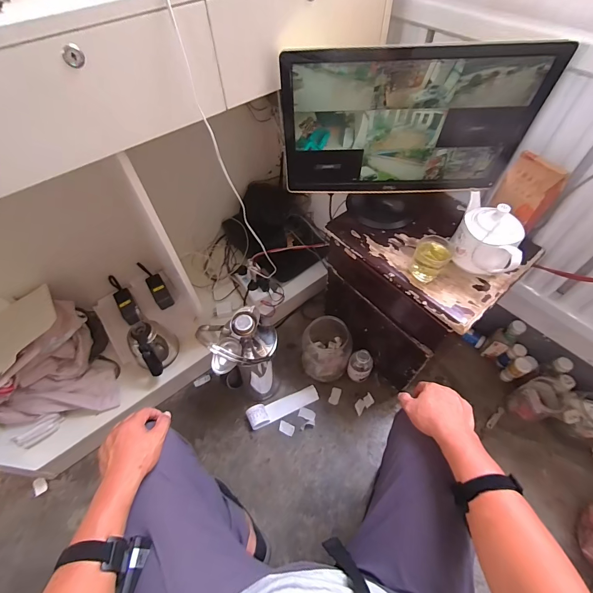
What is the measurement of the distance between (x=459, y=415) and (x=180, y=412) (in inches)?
33.87

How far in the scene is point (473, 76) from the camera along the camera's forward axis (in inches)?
22.24

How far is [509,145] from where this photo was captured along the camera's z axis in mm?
689

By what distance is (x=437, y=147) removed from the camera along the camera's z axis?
68.4 cm

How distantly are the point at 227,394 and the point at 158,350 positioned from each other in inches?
10.50

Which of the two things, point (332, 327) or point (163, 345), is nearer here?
point (163, 345)

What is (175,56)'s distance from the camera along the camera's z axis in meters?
0.462

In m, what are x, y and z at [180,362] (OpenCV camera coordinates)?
(-0.383, 0.217, 1.063)

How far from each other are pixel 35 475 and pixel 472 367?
4.627 ft

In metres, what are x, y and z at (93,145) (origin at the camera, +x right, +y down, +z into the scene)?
(-0.309, -0.231, 0.491)

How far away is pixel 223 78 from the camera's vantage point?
0.529 meters

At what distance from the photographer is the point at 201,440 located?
100.7 centimetres

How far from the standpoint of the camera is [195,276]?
1.215 meters

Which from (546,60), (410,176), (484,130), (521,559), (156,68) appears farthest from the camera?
(410,176)

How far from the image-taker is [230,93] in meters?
0.550

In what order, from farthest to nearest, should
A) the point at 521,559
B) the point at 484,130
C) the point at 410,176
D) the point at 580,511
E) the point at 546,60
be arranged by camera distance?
the point at 580,511
the point at 410,176
the point at 484,130
the point at 546,60
the point at 521,559

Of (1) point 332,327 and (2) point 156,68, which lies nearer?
(2) point 156,68

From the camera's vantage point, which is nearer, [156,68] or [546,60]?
[156,68]

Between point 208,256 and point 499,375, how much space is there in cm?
114.2

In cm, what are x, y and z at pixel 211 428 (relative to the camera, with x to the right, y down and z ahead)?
(-27.2, 42.2, 102.8)

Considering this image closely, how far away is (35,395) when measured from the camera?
90.6 cm

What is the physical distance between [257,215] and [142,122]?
674 millimetres

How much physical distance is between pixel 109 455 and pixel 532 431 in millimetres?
1140
